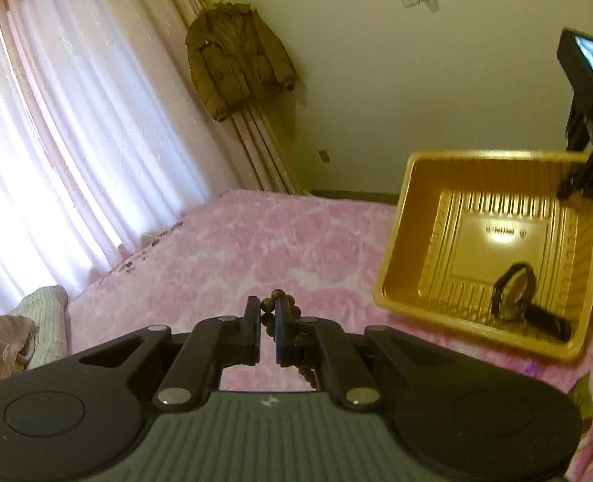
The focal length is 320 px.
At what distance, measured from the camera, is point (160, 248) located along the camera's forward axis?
1.148 metres

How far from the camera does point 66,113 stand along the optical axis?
1365mm

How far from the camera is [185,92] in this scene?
1.747m

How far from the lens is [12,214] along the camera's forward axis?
1.272 m

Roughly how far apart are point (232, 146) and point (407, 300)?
1805mm

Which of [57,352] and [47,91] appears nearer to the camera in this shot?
[57,352]

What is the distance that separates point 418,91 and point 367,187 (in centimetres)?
82.1

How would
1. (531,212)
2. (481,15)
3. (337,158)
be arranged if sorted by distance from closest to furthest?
1. (531,212)
2. (481,15)
3. (337,158)

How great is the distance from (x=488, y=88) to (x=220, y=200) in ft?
4.064

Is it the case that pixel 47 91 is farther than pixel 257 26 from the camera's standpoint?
No

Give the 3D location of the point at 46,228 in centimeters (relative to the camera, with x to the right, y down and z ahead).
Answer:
(-140.0, -5.0, 140.8)

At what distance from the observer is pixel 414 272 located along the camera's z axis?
418mm

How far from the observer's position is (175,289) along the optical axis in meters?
0.813

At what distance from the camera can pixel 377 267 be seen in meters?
0.521

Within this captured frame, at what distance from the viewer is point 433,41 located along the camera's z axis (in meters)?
1.066

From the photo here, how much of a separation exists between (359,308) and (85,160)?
172.3 centimetres

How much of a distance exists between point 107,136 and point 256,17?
1.186 metres

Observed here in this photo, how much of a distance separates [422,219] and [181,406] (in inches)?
16.53

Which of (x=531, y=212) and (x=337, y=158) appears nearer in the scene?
(x=531, y=212)

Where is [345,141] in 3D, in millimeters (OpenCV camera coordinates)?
(310, -611, 1913)

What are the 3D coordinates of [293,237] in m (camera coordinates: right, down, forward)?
(-0.006, -0.008, 0.762)

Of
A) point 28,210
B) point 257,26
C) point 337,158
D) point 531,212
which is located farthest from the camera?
point 337,158

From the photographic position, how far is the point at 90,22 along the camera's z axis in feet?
4.307
